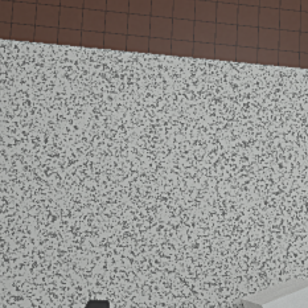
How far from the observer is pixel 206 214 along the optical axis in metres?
0.397

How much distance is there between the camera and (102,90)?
16.24 inches

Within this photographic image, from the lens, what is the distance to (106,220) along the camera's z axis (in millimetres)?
392

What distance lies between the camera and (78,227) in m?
0.390

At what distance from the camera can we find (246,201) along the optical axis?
15.78 inches
